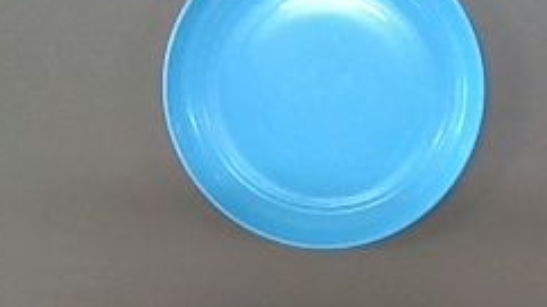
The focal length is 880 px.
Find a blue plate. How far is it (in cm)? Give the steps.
Position in the image: (322, 62)
Opposite edges: (163, 88), (482, 88)
Size in the image = 482 − 163 = 319 px
Actual size ≈ 19.6 cm
Distance from the camera = focal length × actual size ÷ size in the image = 880 × 19.6 ÷ 319 = 54.1 cm
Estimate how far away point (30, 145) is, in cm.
57.8
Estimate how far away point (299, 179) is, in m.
0.566
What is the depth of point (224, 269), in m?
0.590
